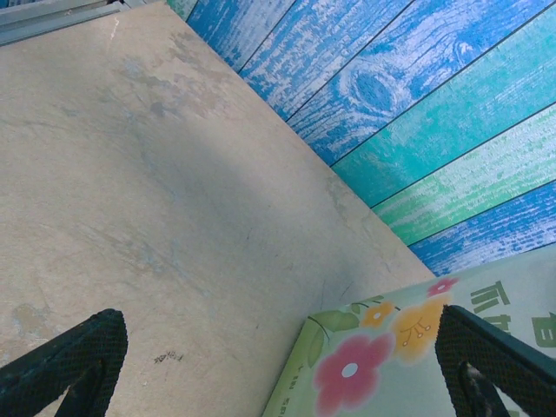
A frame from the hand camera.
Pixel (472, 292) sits eight inches from the camera.
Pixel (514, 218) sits nineteen inches from the camera.
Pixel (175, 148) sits thirteen inches from the camera.
